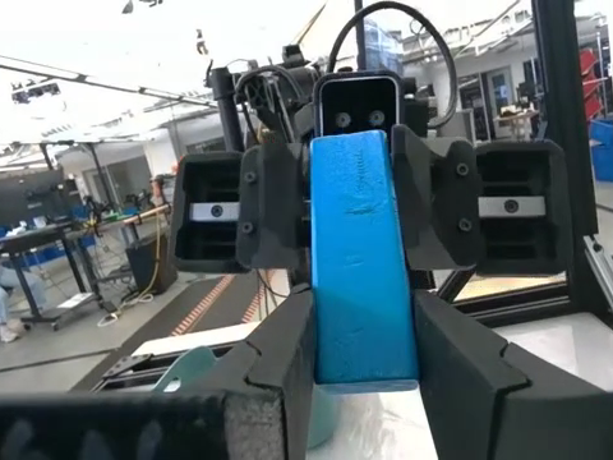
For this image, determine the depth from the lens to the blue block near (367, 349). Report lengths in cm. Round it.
11
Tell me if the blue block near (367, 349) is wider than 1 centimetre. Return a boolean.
true
